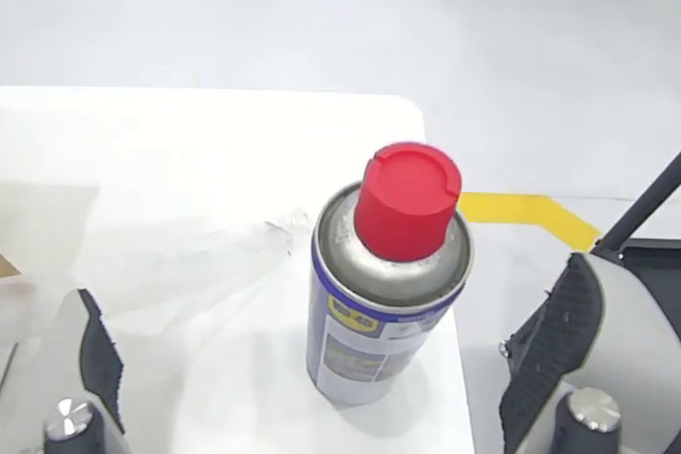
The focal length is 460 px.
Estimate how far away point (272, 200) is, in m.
0.372
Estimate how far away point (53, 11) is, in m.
1.539
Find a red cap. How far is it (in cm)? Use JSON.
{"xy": [413, 183], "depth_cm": 14.8}
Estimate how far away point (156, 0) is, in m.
1.588
